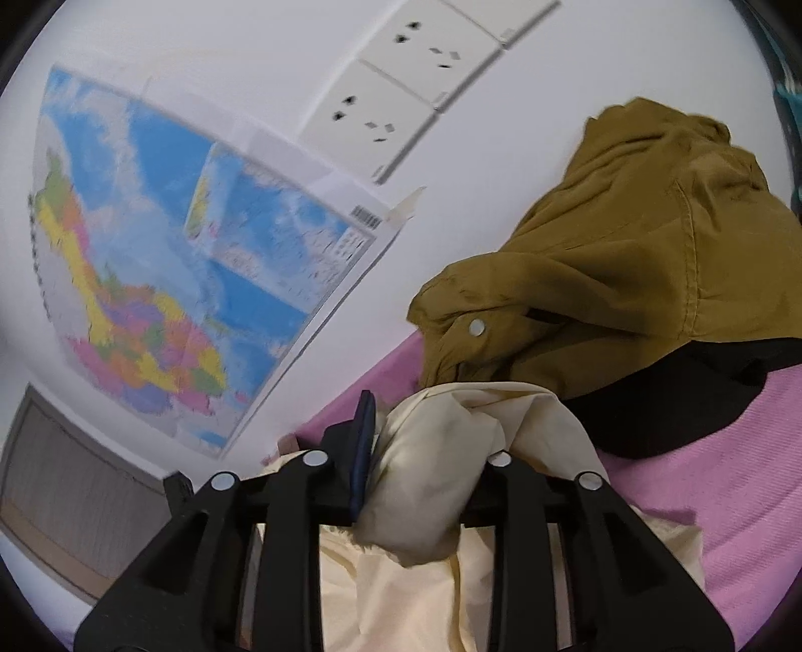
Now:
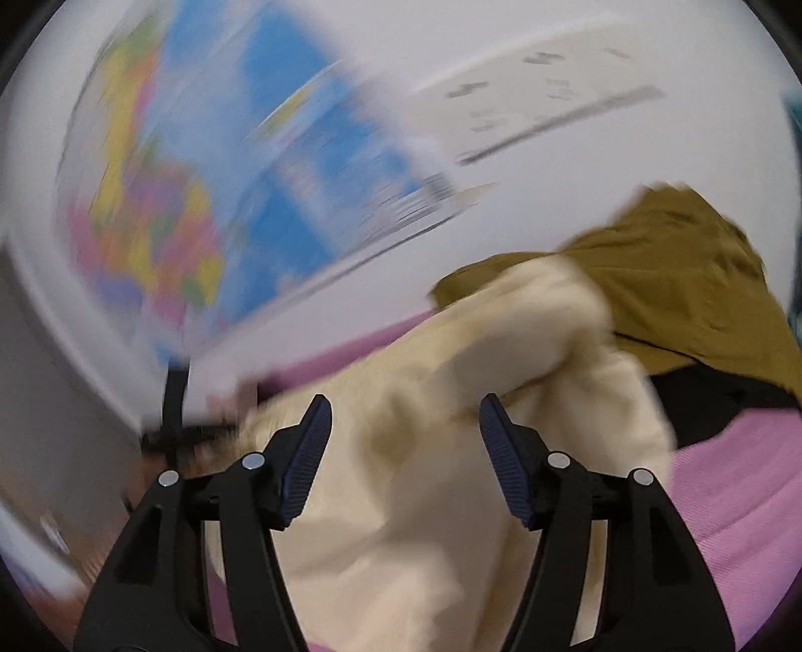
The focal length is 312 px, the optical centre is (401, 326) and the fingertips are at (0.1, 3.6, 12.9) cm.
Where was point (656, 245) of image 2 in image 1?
[618, 191]
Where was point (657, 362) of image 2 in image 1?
[644, 357]
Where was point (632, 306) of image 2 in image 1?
[601, 296]
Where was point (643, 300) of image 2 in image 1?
[612, 285]
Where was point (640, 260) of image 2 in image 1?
[602, 221]
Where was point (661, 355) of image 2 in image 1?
[646, 345]
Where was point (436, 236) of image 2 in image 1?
[387, 262]
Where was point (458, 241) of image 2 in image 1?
[411, 260]
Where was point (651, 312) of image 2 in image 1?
[624, 298]
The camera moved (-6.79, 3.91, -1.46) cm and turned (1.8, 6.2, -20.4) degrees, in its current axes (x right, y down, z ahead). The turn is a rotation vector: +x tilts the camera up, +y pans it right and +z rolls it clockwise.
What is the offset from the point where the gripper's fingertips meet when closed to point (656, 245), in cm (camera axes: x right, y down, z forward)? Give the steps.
Match in image 1: (618, 191)
Lens distortion: too large to triangulate
Depth: about 19.2 cm
Right of the camera: about 21.8 cm
Down from the camera: about -6.9 cm
Offset = (right, down, depth) - fingertips = (21.8, -6.9, 19.2) - (0.1, 3.6, 12.9) = (21.7, -10.5, 6.3) cm
Between the fingers? no
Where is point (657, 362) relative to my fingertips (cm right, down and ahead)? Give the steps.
Match in image 1: (644, 357)
Lens distortion: too large to triangulate
Depth: about 15.2 cm
Right of the camera: about 16.9 cm
Down from the camera: about 2.4 cm
Offset = (right, down, depth) - fingertips = (16.9, 2.4, 15.2) - (0.1, 3.6, 12.9) = (16.8, -1.2, 2.3) cm
Between the fingers? no
